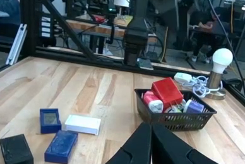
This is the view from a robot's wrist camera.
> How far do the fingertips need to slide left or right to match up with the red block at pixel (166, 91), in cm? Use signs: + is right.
5.3
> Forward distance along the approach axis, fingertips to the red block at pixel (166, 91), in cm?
30.8
